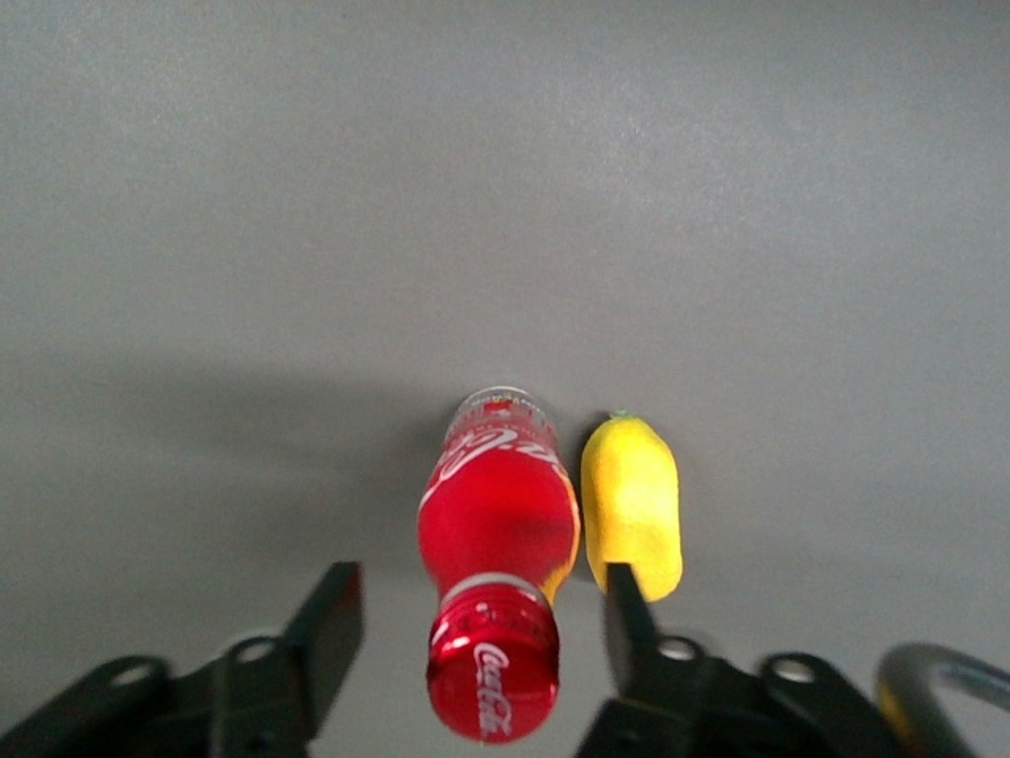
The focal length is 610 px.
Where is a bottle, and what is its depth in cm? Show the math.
Pixel: (499, 512)
Opposite edges: (425, 564), (572, 564)
Span in the image = 572 - 425 = 147 px
True span ≈ 4.1 cm
Depth = focal length · true span / span in the image = 610 · 4.1 / 147 = 17.0 cm
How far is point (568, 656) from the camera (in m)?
0.313
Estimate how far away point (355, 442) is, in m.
0.290
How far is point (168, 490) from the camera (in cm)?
29.3
